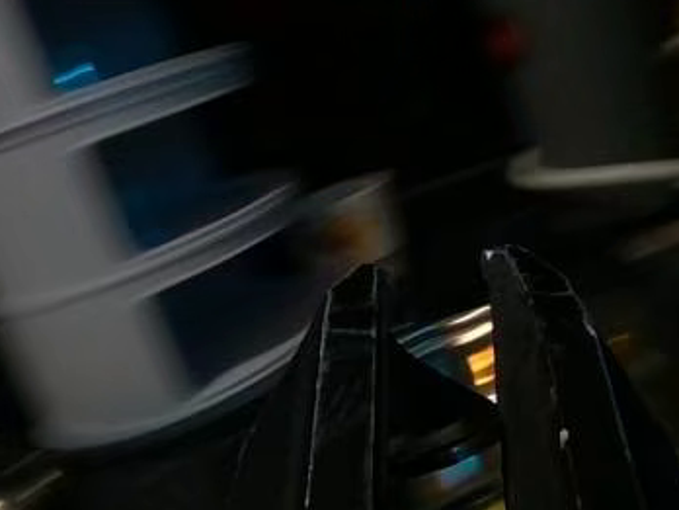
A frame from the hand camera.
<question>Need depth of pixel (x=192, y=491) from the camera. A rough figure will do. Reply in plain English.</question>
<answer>Its depth is about 451 millimetres.</answer>
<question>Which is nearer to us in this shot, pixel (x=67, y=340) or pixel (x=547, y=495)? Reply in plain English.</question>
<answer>Going with pixel (x=547, y=495).</answer>
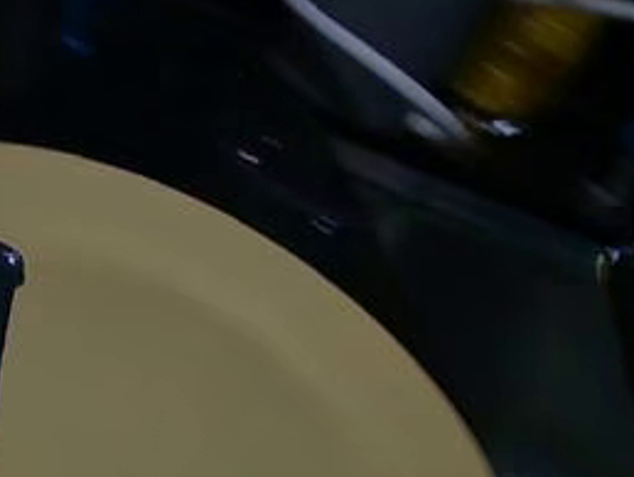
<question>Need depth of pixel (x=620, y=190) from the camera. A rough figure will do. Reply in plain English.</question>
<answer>Its depth is about 758 millimetres.</answer>
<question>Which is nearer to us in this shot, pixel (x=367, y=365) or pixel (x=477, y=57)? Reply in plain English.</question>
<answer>Going with pixel (x=367, y=365).</answer>
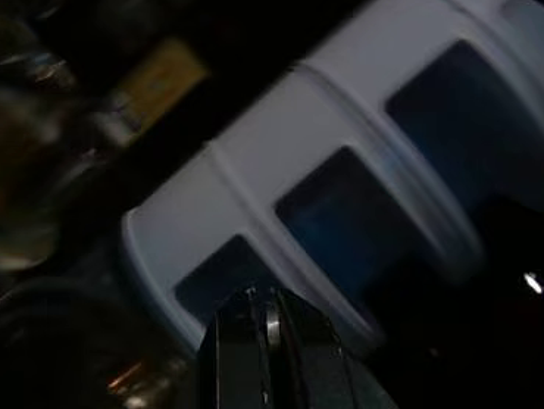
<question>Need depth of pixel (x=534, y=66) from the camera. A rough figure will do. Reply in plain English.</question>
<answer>Its depth is about 432 millimetres.</answer>
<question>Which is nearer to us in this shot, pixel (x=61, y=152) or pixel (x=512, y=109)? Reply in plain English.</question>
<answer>Going with pixel (x=61, y=152).</answer>
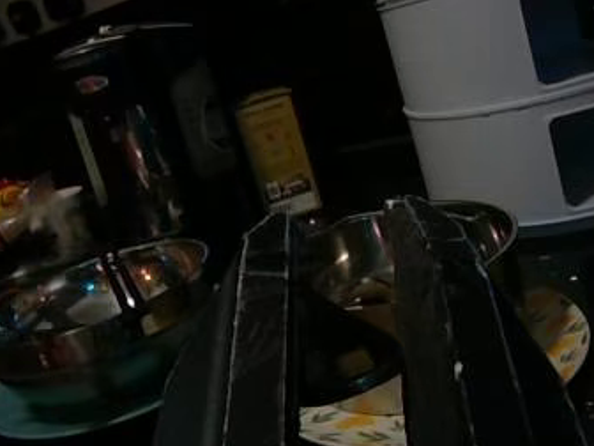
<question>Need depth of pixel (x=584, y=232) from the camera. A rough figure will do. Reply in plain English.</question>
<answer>Its depth is about 567 millimetres.</answer>
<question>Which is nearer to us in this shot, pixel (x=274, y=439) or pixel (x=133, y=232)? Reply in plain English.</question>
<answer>Going with pixel (x=274, y=439).</answer>
